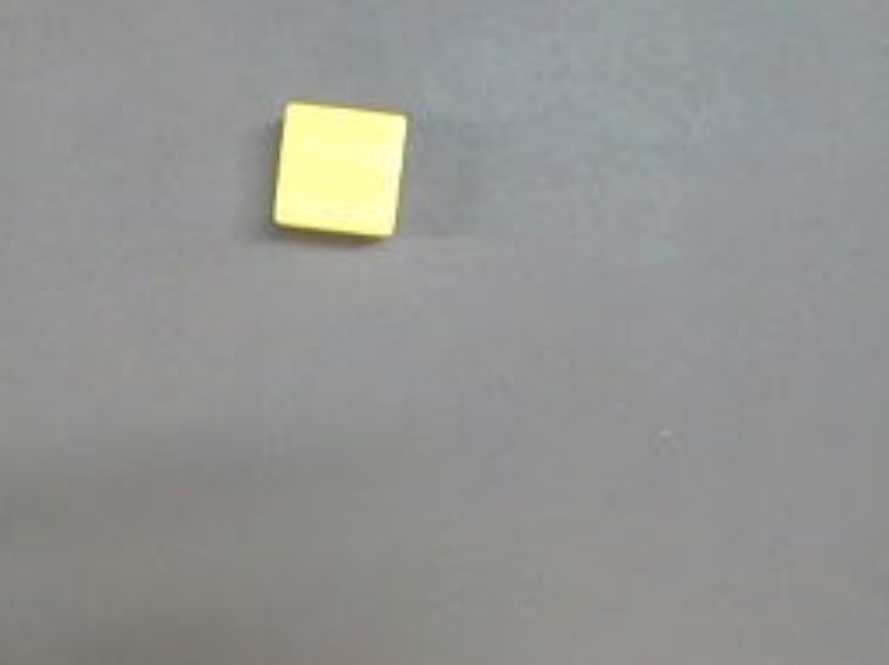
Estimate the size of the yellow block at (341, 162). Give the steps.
Physical size: about 4.9 cm
Endpoints: (333, 232), (347, 111)
Apparent size = sqrt((347 - 333)^2 + (232 - 111)^2) = 122 px
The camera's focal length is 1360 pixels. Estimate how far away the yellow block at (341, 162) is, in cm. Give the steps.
Depth = focal length * physical size / apparent size = 1360 * 4.9 / 122 = 54.6 cm
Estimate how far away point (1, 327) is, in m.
0.605
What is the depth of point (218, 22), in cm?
58.4
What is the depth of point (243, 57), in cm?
58.6
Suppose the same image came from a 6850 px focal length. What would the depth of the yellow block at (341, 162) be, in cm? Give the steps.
Depth = focal length * physical size / apparent size = 6850 * 4.9 / 122 = 275.1 cm
